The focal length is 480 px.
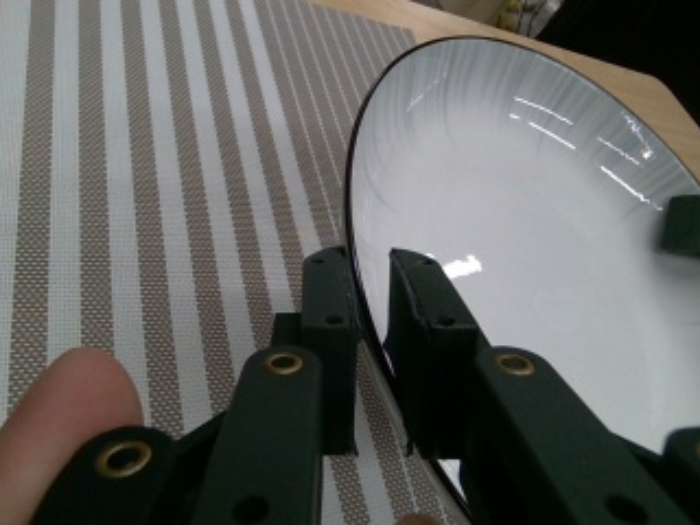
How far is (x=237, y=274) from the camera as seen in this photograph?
0.220 metres

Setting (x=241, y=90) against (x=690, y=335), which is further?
(x=241, y=90)

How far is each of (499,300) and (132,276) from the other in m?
0.146

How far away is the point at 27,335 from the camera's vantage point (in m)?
0.166

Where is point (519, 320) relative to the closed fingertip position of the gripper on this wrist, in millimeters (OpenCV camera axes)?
(52, 12, 47)

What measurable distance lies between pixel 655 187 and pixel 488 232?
8.3 centimetres

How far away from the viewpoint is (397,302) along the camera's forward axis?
92 millimetres

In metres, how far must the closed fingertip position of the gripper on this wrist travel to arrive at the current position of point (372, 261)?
0.017

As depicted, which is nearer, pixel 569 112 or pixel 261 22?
pixel 569 112

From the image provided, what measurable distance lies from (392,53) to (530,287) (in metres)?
0.283

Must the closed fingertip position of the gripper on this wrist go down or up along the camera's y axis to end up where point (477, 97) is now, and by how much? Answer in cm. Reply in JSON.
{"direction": "up", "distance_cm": 7.4}

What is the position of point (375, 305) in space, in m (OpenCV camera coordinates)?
(0.006, 0.010, 0.117)

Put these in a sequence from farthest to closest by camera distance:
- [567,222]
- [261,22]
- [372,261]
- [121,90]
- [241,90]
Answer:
[261,22]
[241,90]
[121,90]
[567,222]
[372,261]

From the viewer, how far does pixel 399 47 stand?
0.399 meters

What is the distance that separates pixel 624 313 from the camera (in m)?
0.183

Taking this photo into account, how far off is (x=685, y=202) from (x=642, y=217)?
0.051 feet

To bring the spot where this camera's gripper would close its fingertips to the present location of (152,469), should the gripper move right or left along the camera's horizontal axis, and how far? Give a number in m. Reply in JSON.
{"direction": "left", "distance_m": 0.027}

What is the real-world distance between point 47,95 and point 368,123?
0.557 feet

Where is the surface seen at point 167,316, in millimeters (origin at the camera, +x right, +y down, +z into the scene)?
(-76, 22, 195)

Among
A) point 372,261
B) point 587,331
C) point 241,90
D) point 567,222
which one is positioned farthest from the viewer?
point 241,90

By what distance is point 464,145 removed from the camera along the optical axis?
18.6 centimetres

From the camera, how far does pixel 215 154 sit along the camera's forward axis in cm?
24.9

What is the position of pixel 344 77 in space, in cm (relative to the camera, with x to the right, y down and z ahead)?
(-0.4, -13.2, 33.9)

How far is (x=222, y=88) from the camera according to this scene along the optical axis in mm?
277

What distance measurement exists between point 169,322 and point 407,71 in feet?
0.445

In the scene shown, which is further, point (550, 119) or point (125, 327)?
point (550, 119)

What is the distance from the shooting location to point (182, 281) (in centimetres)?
20.5
